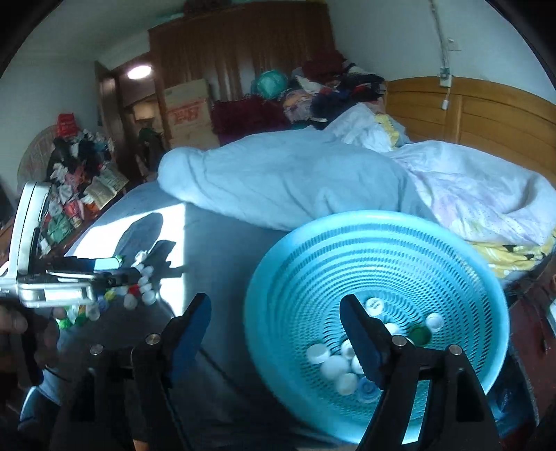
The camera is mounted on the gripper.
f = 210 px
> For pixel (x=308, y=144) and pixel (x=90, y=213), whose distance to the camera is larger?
pixel (x=90, y=213)
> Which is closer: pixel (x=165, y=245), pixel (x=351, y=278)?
pixel (x=351, y=278)
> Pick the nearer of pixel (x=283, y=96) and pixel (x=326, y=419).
pixel (x=326, y=419)
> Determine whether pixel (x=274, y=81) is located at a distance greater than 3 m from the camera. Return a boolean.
False
